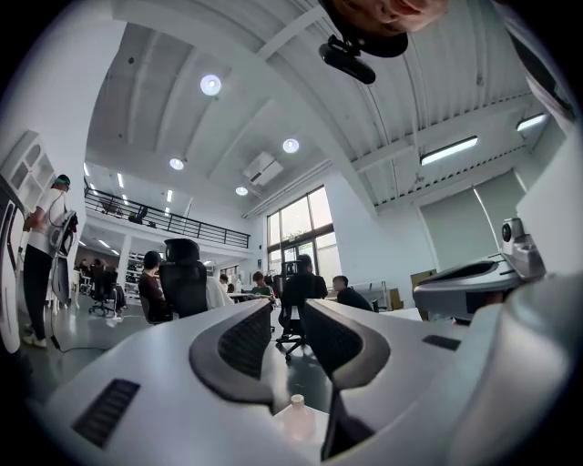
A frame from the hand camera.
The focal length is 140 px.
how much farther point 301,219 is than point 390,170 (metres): 3.5
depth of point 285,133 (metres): 4.4
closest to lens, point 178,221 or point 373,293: point 373,293
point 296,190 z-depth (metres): 5.8
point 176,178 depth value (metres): 4.7
